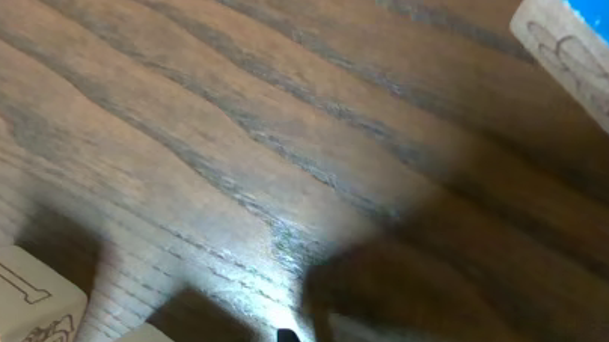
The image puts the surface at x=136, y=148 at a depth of 11.7 centimetres.
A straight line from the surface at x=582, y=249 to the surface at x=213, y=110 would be 8.0 centimetres long.
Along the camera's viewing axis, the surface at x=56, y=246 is 12.5 centimetres out.
